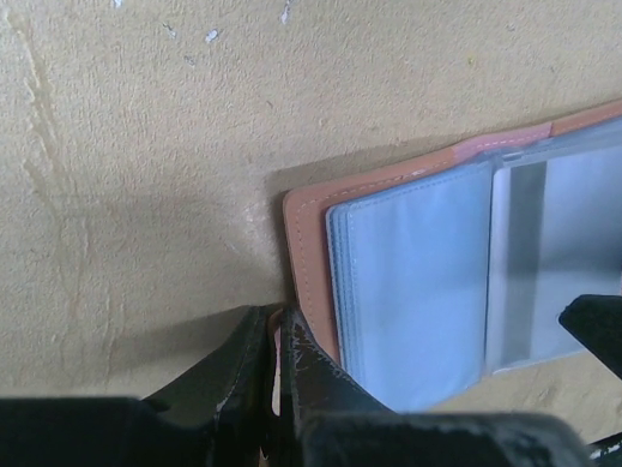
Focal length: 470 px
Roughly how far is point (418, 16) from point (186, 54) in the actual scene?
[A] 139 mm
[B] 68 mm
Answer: B
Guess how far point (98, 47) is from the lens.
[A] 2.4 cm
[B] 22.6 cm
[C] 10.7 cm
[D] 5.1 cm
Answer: C
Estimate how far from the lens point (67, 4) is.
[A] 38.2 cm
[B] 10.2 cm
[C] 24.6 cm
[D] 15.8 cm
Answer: B
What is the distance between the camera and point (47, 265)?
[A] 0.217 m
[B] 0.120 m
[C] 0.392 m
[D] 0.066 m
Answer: B
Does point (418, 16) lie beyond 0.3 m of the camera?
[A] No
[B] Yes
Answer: A
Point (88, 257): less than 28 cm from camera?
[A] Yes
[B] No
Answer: A
